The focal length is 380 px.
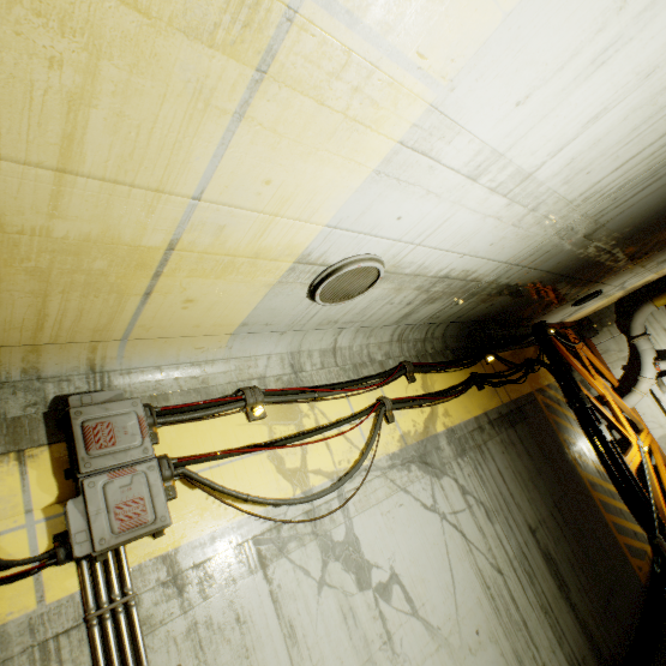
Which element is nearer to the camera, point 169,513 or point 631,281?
point 169,513

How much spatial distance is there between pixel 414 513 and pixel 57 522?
3.89 meters

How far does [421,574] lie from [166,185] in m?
4.87

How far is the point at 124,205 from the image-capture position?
7.12 feet

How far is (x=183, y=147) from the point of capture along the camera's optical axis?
198 cm

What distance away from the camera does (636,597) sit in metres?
7.33

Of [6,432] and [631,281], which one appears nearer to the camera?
[6,432]

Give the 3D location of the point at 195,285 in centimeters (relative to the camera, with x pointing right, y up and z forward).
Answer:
(-110, 38, 310)

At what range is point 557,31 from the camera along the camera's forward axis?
7.24ft

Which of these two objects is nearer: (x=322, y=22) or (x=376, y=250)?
(x=322, y=22)

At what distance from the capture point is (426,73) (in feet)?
6.99

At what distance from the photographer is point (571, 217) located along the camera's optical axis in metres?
4.90

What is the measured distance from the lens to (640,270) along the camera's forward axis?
34.2 feet

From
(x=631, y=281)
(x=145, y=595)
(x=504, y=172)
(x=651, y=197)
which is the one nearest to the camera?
(x=145, y=595)

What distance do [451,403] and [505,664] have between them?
11.7ft

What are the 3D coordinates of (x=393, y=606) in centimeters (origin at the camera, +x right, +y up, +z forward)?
(66, -300, 413)

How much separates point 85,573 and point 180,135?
9.92 ft

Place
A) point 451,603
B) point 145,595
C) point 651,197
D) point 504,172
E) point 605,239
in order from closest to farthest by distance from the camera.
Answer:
1. point 145,595
2. point 504,172
3. point 451,603
4. point 651,197
5. point 605,239

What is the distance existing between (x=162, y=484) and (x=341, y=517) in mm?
2030

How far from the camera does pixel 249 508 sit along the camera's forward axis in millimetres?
3745

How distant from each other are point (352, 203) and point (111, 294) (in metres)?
1.88

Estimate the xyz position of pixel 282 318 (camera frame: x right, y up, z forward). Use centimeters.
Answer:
(-56, 16, 430)

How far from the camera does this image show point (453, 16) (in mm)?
1892
